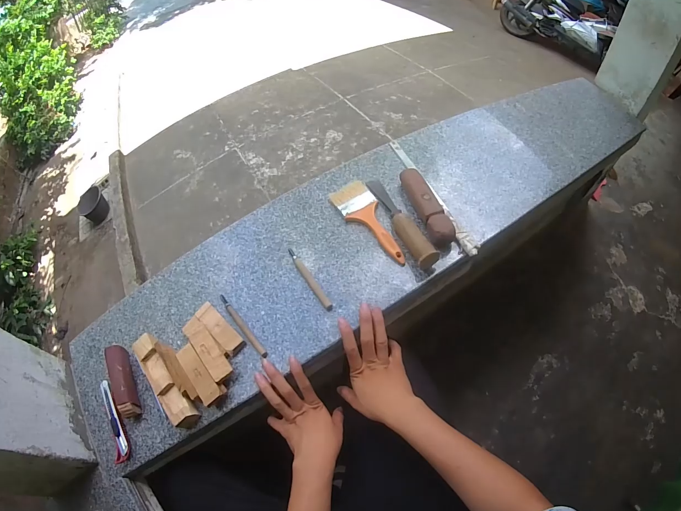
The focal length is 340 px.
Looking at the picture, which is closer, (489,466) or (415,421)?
(489,466)

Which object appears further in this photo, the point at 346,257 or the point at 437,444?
the point at 346,257

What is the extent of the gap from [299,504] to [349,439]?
14.9cm

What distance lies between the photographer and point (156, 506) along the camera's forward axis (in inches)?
15.88

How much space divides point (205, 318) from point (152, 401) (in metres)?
0.17

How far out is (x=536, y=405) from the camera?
899mm

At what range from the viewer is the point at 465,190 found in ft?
1.96

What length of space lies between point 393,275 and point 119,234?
1.67 metres

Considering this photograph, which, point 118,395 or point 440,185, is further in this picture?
point 440,185

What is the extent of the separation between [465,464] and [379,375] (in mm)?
178

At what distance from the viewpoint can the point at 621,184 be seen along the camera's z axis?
138.5 centimetres

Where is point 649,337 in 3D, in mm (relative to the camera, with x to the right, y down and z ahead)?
(1277, 323, 947)

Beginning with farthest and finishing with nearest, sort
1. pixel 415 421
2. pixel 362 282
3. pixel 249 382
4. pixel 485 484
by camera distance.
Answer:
1. pixel 362 282
2. pixel 249 382
3. pixel 415 421
4. pixel 485 484

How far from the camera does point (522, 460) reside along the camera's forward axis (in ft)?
2.65

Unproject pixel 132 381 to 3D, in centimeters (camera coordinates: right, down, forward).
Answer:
(-35.3, 19.4, 45.6)

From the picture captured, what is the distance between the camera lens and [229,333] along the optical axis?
0.48 metres

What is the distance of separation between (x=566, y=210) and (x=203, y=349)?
145.9cm

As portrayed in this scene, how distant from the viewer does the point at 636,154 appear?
5.155ft

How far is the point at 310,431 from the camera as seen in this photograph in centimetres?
41.8

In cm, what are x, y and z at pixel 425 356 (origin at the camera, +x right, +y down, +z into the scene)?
(27.0, 32.4, 103.5)

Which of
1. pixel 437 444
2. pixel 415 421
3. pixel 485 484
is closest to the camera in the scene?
pixel 485 484

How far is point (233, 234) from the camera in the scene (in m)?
0.59

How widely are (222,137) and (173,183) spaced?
1.569ft
